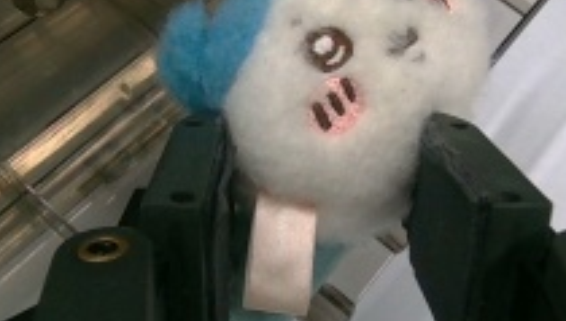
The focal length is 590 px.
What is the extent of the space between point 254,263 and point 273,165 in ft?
0.045

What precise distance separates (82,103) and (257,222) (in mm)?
129

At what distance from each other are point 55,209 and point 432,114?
0.127m

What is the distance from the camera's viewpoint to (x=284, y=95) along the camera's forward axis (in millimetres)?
81

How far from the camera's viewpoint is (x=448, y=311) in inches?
3.20

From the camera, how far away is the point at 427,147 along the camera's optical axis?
0.276ft

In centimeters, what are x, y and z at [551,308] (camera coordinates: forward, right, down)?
(7.1, 3.3, 1.8)

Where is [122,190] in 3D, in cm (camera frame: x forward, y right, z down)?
(17.9, -4.9, 0.9)

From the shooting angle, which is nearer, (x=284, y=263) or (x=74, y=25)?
(x=284, y=263)

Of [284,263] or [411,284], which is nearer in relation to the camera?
[284,263]

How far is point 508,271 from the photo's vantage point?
0.244ft

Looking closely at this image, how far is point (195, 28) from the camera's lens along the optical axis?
0.297 ft

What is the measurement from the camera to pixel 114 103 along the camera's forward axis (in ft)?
0.638

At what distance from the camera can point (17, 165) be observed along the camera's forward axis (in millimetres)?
181

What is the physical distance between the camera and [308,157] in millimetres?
81

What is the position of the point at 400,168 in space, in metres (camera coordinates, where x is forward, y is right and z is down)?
(0.085, 0.017, 0.001)

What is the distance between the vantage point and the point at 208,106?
9.1 centimetres

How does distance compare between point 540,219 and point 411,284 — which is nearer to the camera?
point 540,219

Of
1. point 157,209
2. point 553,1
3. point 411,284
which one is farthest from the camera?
point 553,1

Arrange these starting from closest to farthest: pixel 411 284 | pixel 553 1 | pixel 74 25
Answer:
1. pixel 411 284
2. pixel 74 25
3. pixel 553 1

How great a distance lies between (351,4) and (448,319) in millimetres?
47
